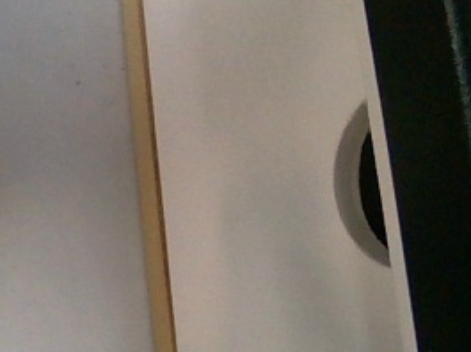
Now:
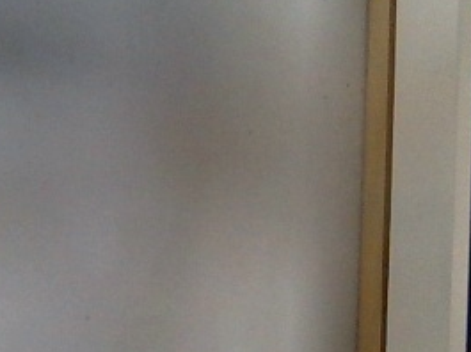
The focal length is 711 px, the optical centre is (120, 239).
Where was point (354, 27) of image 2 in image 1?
out of view
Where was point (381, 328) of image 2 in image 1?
[172, 331]
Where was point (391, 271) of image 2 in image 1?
[173, 265]
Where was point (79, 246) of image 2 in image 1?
out of view
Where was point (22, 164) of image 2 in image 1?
out of view
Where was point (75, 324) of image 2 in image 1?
out of view
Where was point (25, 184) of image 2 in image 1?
out of view
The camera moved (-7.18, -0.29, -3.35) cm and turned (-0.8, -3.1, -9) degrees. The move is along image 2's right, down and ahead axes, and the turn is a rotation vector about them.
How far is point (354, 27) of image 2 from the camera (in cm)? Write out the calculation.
In image 1: out of view, so can't triangulate
Depth by eye ≈ 28.2 cm
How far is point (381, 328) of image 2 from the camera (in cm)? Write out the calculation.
In image 1: (172, 331)
Lens distortion: small
Without the rotation = (172, 331) rotated by (0.8, 3.1, 9) degrees = (196, 331)
Shift in x = 196 - 381 = -185 px
Pixels from centre = 196 - 120 = 76 px
Depth = (focal length * move right - pixels from centre * move ahead) / shift = (711 * (-7.18) - 76 * (-3.35)) / (-185) = (-5104.98 - (-254.6)) / (-185) = -4850.38 / (-185) = 26.2 cm
